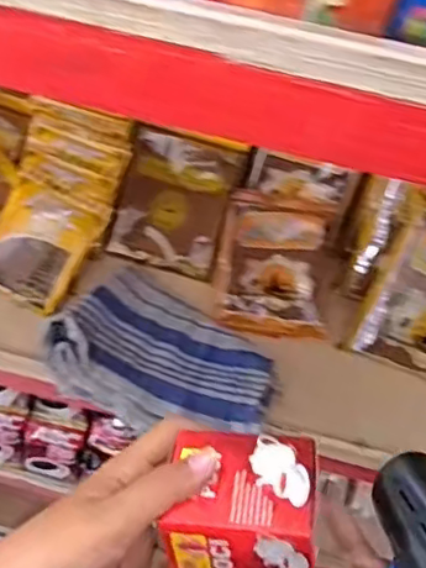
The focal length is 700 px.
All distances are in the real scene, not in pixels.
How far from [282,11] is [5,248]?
426 millimetres

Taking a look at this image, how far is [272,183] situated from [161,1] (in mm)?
429

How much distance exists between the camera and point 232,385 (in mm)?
621

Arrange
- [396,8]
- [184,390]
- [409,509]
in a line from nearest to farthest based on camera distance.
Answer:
[396,8], [409,509], [184,390]

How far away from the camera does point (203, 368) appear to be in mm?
634

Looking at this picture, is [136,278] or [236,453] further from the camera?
[136,278]

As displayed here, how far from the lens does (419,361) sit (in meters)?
0.650

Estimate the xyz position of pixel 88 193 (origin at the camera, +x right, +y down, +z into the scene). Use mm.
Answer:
(-119, -87, 653)

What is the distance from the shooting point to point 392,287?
2.122ft

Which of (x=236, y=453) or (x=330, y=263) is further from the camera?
(x=330, y=263)

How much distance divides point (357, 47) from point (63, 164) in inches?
16.58

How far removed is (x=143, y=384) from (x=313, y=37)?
393 millimetres

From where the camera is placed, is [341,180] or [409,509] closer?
[409,509]

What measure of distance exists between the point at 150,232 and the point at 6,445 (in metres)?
0.421

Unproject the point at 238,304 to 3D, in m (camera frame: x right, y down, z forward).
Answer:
(0.023, 0.019, 0.669)

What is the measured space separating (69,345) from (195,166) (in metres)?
0.221

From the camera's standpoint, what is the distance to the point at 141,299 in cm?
66.8

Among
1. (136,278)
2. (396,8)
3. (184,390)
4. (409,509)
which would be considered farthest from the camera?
(136,278)

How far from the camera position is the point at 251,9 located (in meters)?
0.284

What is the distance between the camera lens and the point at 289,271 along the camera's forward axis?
0.680 m

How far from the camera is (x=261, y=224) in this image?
0.696 metres

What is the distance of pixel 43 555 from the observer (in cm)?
31.7

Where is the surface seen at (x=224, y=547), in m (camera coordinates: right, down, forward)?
(0.004, 0.123, 0.336)
